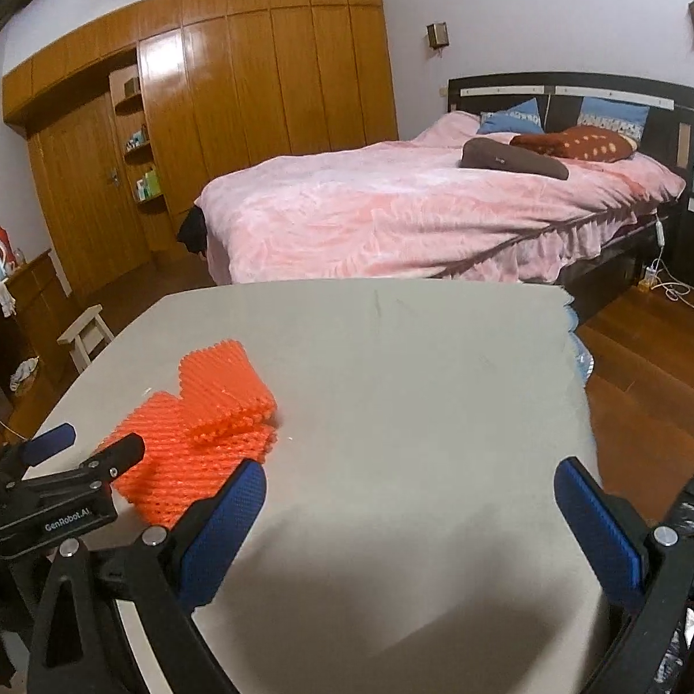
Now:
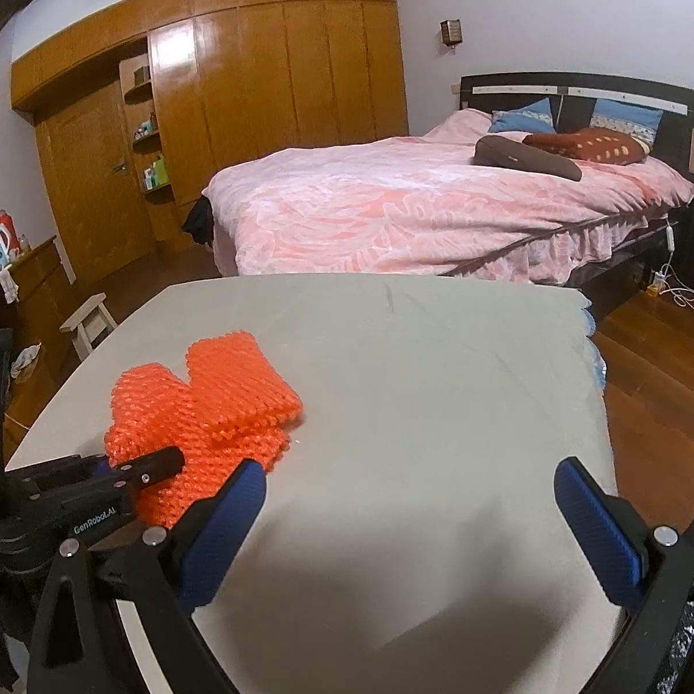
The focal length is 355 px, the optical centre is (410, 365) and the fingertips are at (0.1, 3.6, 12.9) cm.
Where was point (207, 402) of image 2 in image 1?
[192, 408]
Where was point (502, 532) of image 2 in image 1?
[497, 533]
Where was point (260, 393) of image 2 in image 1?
[238, 397]
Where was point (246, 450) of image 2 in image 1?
[233, 449]
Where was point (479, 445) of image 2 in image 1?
[467, 443]
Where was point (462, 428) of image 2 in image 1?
[450, 427]
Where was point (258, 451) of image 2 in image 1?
[246, 448]
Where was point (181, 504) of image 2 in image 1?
[179, 505]
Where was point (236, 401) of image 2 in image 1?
[217, 405]
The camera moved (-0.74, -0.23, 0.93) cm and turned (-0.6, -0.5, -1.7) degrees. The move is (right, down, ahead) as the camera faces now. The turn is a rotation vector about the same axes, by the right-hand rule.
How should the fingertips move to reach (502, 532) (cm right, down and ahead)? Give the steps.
Same point in image 1: (497, 533)
Lens distortion: too large to triangulate
Estimated depth: about 15.8 cm
Right of the camera: about 4.6 cm
Down from the camera: about 8.3 cm
From the fingertips = (right, down, depth) - fingertips = (4.6, 8.3, 15.8) - (0.1, 3.6, 12.9) = (4.5, 4.7, 2.9) cm
Between the fingers? no
